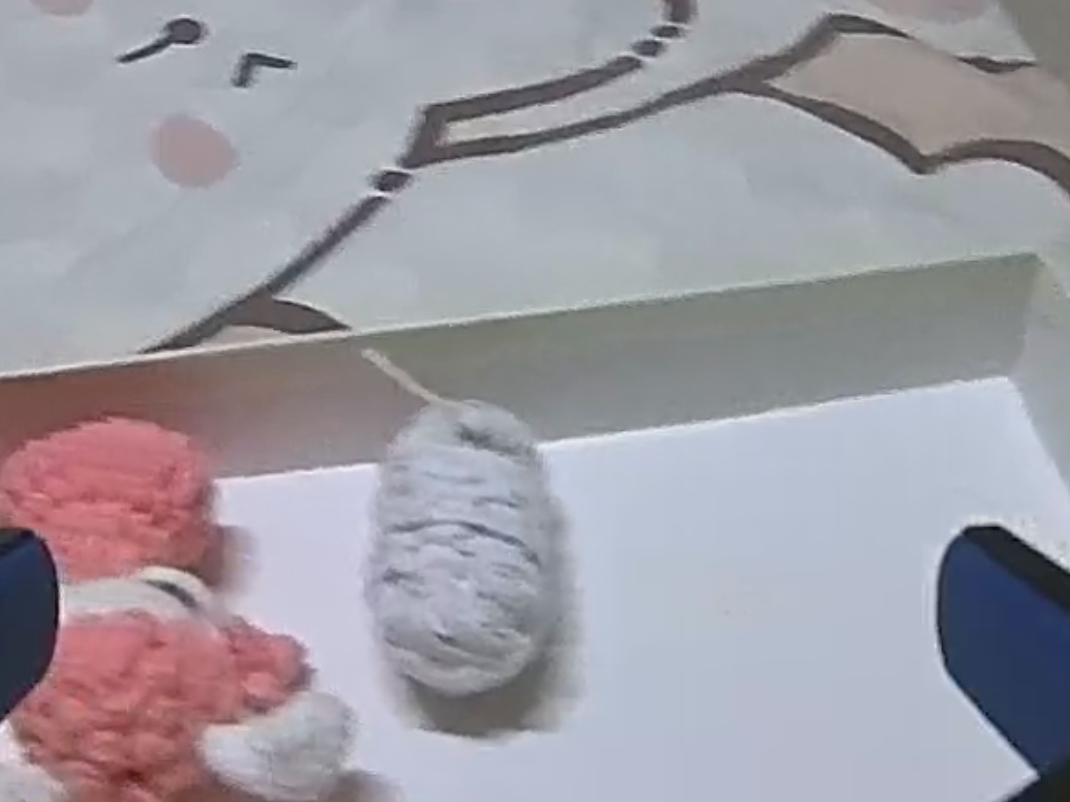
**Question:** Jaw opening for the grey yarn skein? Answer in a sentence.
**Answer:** Side to side, the width of the grey yarn skein is about 50 millimeters.

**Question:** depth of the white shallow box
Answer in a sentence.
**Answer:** Along the camera's viewing axis, the white shallow box is 375 millimeters out.

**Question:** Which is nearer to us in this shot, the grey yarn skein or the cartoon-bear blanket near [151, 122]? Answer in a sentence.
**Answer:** In the depth comparison of the grey yarn skein and the cartoon-bear blanket, the closer one is the grey yarn skein.

